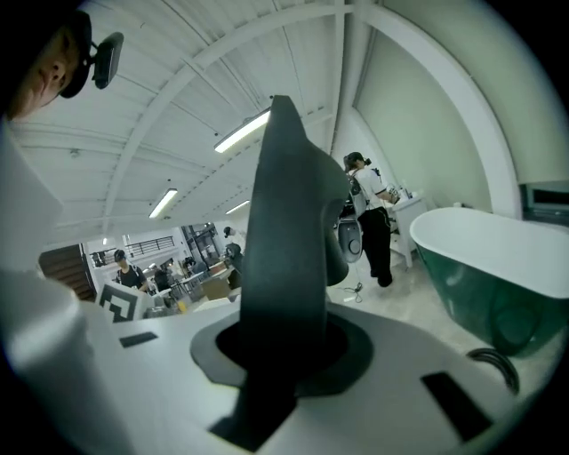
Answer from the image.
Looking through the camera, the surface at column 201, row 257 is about 4.61 m away.
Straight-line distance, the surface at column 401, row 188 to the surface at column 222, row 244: 5.28 m.
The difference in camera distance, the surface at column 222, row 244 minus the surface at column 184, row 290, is 1.17 m.
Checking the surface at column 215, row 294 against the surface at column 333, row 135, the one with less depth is the surface at column 215, row 294.
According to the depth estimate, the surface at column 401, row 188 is 1.51 m from the camera.
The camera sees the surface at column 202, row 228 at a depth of 4.74 m.
